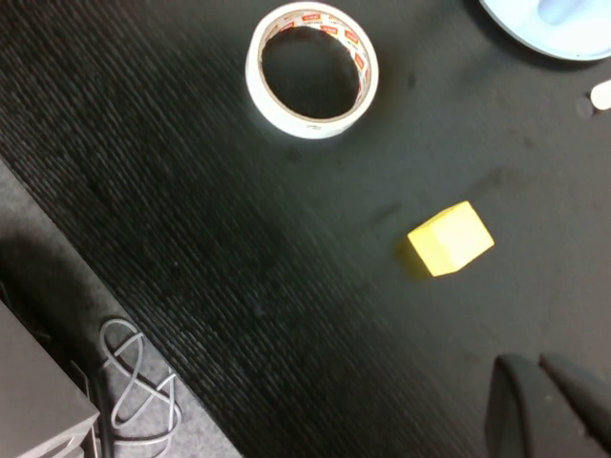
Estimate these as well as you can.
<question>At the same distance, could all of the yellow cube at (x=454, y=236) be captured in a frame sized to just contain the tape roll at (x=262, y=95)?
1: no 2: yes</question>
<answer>2</answer>
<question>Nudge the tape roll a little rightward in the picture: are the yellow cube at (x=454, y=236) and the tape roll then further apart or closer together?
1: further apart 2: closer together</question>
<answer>2</answer>
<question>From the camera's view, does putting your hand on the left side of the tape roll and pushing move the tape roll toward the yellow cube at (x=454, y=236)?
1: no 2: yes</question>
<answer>2</answer>
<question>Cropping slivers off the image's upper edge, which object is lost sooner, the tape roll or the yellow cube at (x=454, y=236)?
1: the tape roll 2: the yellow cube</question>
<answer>1</answer>
